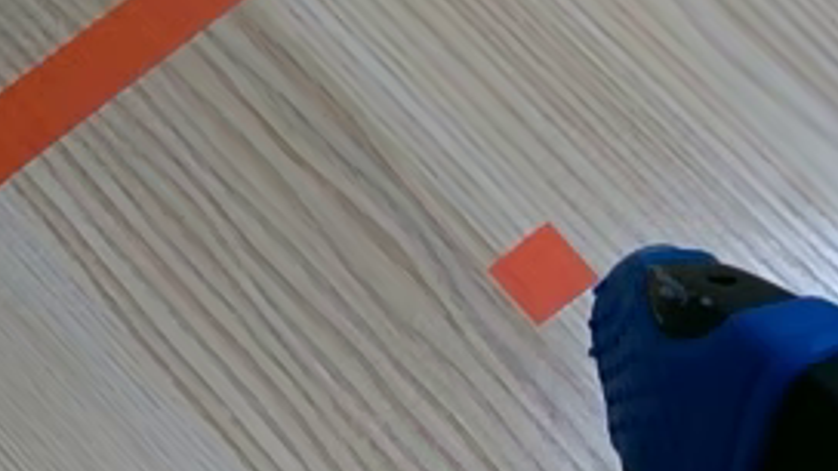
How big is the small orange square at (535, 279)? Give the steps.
Actual size ~ 2.0 cm
Opposite edges: (513, 297), (574, 250)
Size in the image = sqrt((574 - 513)**2 + (297 - 250)**2) = 77 px
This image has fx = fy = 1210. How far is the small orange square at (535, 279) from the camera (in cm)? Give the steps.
Distance from the camera = focal length * actual size / size in the image = 1210 * 2.0 / 77 = 31.4 cm
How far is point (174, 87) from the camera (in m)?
0.314
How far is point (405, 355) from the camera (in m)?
0.296
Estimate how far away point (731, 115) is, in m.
0.314
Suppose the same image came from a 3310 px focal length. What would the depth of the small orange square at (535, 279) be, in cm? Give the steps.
Distance from the camera = focal length * actual size / size in the image = 3310 * 2.0 / 77 = 86.0 cm
